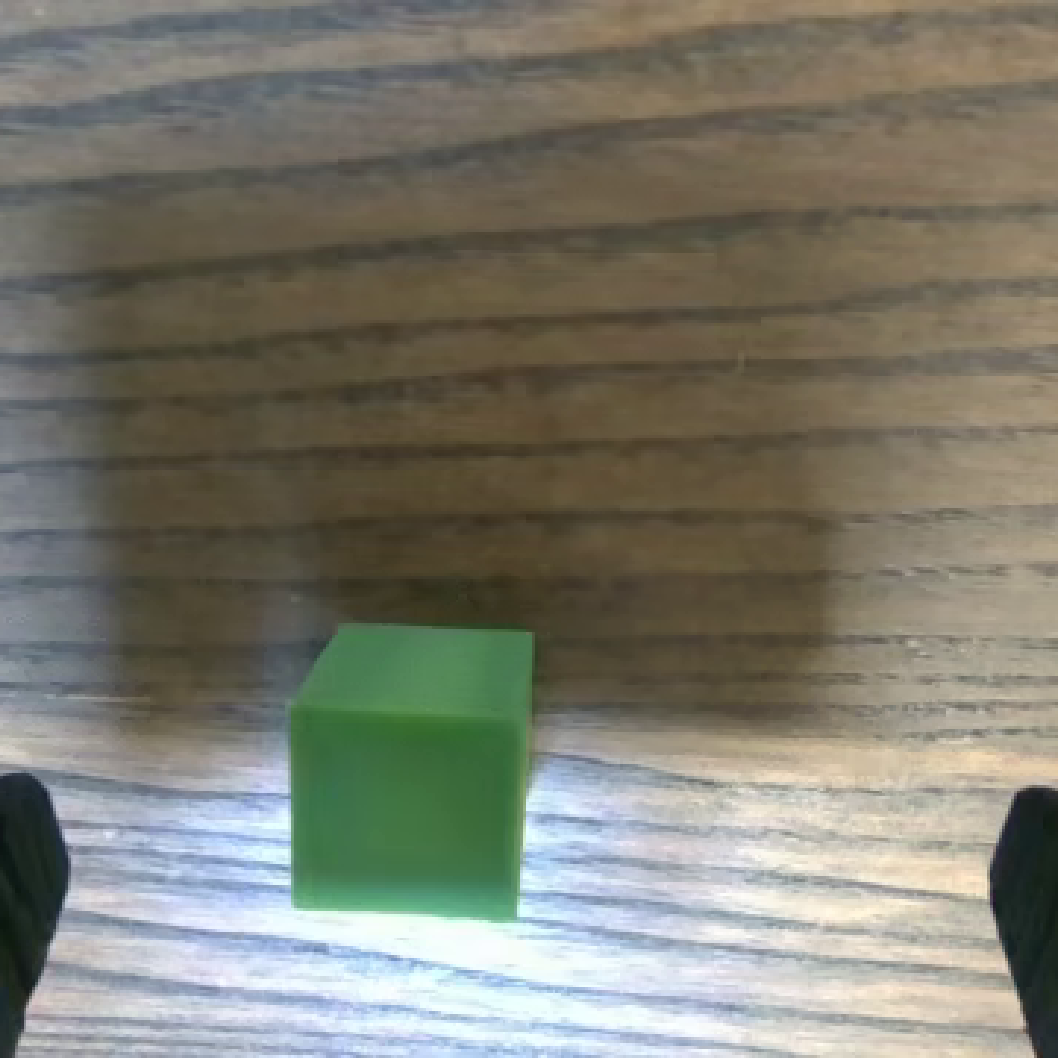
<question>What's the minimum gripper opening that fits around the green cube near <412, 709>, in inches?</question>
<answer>1.0</answer>
